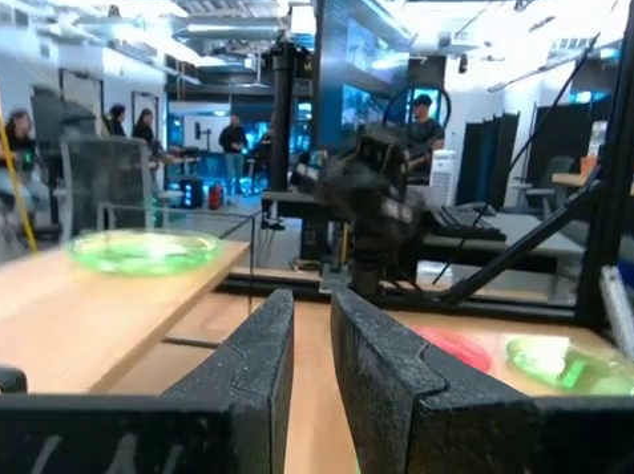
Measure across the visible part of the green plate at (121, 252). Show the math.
Actual size ≈ 15.1 cm
Edges: (71, 252), (218, 252)
Size in the image = 218 − 71 = 147 px
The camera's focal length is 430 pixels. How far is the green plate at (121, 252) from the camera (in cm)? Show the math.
Depth = focal length × actual size / size in the image = 430 × 15.1 / 147 = 44.2 cm
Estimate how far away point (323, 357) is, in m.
0.570
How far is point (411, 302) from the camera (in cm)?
75.9
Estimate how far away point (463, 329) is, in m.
0.684
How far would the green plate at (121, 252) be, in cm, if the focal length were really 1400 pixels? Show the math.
Depth = focal length × actual size / size in the image = 1400 × 15.1 / 147 = 143.8 cm
